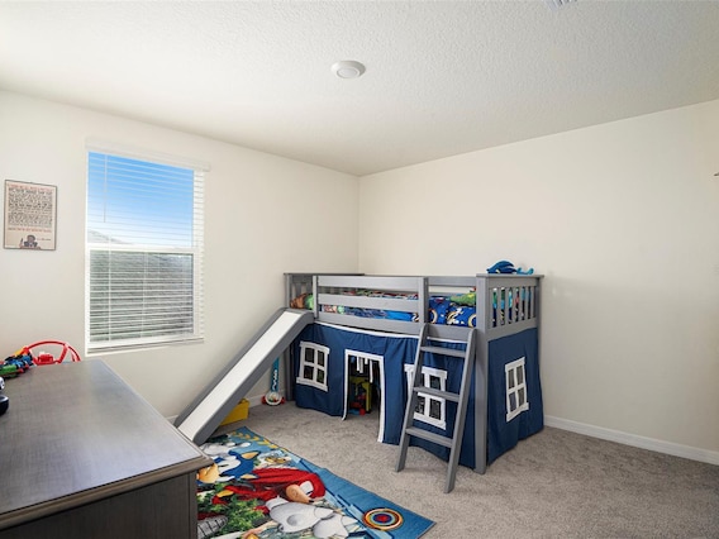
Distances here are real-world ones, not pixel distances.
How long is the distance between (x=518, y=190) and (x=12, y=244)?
149 inches

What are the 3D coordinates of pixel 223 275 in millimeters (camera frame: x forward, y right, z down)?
(3637, -1218, 50)

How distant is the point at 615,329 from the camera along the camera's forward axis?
3.11m

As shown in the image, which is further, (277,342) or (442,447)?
(277,342)

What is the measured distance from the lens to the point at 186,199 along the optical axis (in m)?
3.44

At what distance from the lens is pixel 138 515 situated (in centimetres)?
104

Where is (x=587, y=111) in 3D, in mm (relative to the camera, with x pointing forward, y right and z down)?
(2924, 1619, -1119)

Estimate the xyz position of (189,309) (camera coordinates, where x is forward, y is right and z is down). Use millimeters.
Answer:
(3489, -1463, 342)

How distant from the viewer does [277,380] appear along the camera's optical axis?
394 cm

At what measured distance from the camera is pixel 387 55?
2164 mm

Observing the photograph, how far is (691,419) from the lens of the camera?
280cm

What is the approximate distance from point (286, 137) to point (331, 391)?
87.9 inches

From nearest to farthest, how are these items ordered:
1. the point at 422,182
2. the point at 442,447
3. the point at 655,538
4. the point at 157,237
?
the point at 655,538
the point at 442,447
the point at 157,237
the point at 422,182

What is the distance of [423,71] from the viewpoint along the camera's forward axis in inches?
92.0

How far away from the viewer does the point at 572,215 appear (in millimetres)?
3304

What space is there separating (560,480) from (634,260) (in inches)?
65.1

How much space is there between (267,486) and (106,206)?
2292mm

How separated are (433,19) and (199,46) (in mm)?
1171

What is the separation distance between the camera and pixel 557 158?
11.1ft

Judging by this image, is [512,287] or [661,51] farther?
[512,287]

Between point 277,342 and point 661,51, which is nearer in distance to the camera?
point 661,51

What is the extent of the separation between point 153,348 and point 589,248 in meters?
3.53

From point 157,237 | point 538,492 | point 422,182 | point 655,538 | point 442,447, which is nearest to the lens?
point 655,538
